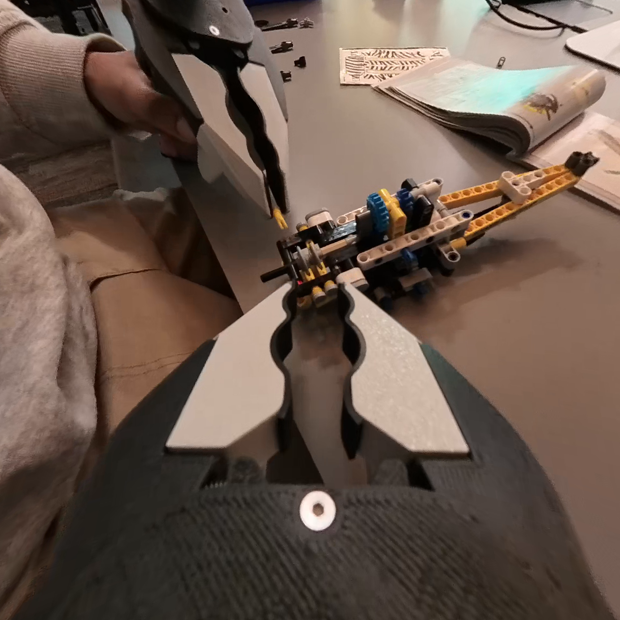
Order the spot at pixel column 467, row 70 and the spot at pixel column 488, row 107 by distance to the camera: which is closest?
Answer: the spot at pixel column 488, row 107
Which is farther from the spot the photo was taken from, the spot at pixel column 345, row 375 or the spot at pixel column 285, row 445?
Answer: the spot at pixel column 345, row 375
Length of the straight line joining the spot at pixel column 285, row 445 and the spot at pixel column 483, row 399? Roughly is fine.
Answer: ~5cm
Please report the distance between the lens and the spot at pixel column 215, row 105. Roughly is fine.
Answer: ~18cm
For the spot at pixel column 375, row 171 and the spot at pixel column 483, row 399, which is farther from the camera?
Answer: the spot at pixel column 375, row 171
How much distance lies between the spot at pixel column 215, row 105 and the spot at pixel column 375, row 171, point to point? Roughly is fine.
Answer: ~14cm
